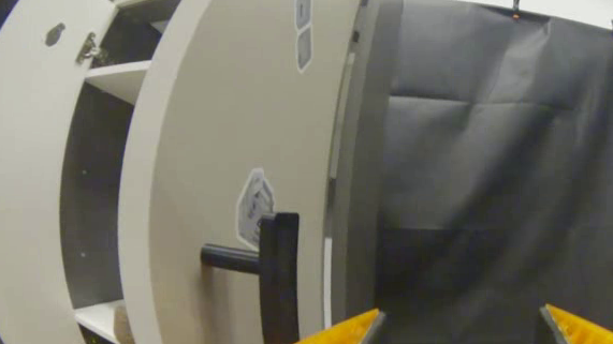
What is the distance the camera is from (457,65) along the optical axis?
83.7 centimetres

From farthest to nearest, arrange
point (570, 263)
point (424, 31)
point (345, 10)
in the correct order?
1. point (424, 31)
2. point (570, 263)
3. point (345, 10)

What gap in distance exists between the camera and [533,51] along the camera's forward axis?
78.4 cm

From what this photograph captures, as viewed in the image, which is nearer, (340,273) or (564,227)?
(340,273)

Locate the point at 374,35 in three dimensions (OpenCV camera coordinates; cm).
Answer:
(6.6, -17.8, 36.7)

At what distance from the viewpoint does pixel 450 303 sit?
758mm

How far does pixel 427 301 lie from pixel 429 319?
2.32 inches

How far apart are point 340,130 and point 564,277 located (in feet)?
2.53

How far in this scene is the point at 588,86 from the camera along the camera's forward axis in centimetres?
70.9

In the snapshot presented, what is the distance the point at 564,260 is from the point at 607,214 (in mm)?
189

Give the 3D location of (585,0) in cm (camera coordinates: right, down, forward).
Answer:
(90.5, -74.7, 78.5)

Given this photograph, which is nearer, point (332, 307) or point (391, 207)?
point (332, 307)

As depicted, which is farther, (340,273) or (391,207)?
(391,207)

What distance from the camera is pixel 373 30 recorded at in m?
0.36

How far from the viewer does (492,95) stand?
0.80 m

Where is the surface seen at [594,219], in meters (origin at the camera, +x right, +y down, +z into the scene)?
(0.724, 0.145, 0.648)

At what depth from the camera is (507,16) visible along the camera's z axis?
83.8 cm

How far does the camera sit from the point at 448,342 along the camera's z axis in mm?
744

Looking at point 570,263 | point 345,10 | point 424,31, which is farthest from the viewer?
point 424,31

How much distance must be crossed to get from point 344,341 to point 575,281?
88.2 centimetres

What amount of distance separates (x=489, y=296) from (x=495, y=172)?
371 mm

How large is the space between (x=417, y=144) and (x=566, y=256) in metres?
0.53

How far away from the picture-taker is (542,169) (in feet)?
2.38
